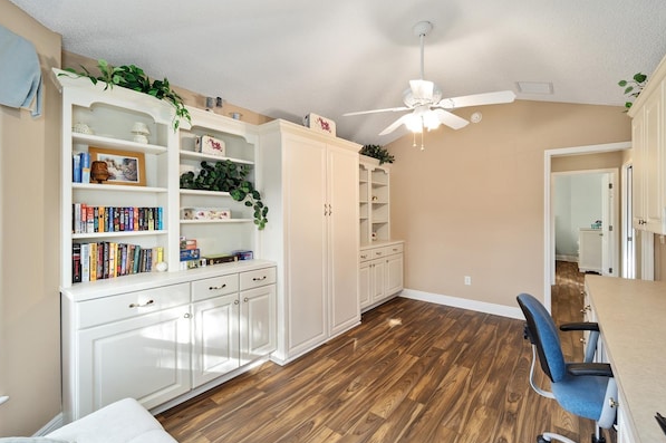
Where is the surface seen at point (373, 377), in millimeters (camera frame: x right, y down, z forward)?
(336, 1290, 2452)

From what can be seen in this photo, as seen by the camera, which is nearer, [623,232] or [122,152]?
[122,152]

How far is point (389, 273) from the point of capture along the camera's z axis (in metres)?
4.29

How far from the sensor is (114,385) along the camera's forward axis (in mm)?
1808

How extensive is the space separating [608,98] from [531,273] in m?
2.03

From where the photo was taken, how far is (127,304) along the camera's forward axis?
1.85 metres

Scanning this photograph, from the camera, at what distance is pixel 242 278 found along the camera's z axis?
2459 millimetres

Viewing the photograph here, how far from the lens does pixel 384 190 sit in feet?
15.4

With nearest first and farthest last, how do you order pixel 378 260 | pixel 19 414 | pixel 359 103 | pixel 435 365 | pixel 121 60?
1. pixel 19 414
2. pixel 121 60
3. pixel 435 365
4. pixel 359 103
5. pixel 378 260

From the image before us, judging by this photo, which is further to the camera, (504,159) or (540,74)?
(504,159)

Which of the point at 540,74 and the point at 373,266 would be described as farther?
the point at 373,266

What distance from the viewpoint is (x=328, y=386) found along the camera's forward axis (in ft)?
7.69

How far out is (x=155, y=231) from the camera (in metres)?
2.22

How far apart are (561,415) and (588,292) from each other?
829 mm

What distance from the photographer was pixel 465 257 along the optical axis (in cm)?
408

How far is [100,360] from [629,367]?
8.23 ft

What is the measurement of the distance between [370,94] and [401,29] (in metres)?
1.06

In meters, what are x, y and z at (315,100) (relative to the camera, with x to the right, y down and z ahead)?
(-0.19, -1.29, 3.18)

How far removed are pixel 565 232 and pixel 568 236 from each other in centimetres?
10

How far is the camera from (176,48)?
216cm

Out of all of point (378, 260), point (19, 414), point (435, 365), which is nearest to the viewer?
point (19, 414)

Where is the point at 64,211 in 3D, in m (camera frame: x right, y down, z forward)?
(-1.63, -0.06, 1.84)

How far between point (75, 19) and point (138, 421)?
2204mm
